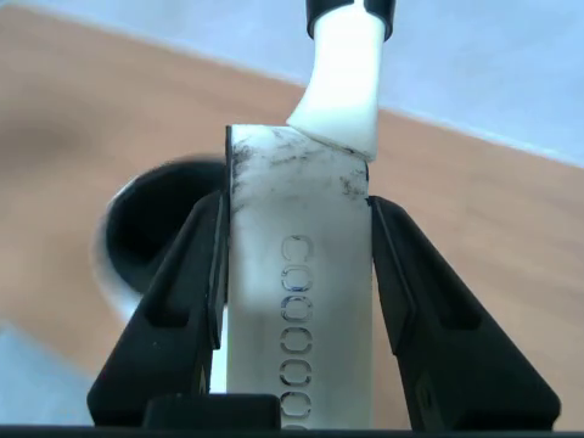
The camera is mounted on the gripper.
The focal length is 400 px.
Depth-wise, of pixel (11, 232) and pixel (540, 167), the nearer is pixel (11, 232).
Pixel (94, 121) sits 70.0 cm from the camera.
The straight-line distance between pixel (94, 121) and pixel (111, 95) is 8.3 cm.
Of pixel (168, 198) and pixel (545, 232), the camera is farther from pixel (545, 232).
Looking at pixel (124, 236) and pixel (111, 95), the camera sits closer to pixel (124, 236).
